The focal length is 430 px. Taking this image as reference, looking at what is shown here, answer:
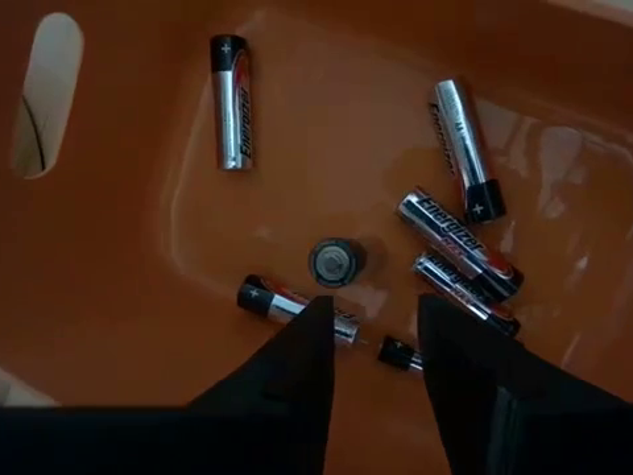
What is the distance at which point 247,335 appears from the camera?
16.8cm

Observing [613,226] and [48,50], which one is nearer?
[613,226]

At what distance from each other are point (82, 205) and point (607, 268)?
181mm

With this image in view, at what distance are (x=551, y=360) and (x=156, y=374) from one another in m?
0.136

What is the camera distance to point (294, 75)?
0.163 meters

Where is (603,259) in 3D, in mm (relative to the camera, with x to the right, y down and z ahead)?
(100, 8, 144)

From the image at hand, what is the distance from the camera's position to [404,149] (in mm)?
156

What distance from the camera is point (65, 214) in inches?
5.53

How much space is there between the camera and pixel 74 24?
12.3cm

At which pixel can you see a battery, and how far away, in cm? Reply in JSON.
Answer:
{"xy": [269, 300], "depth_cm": 16.5}

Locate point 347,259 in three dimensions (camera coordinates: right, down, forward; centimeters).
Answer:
(1.1, 0.8, 14.8)

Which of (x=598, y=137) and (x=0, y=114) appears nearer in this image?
(x=0, y=114)

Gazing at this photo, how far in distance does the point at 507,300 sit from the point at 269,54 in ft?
0.420

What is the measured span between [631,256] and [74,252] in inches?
7.42

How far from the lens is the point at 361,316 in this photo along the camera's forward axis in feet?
0.548

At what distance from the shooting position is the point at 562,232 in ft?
0.480

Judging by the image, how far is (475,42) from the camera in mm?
131
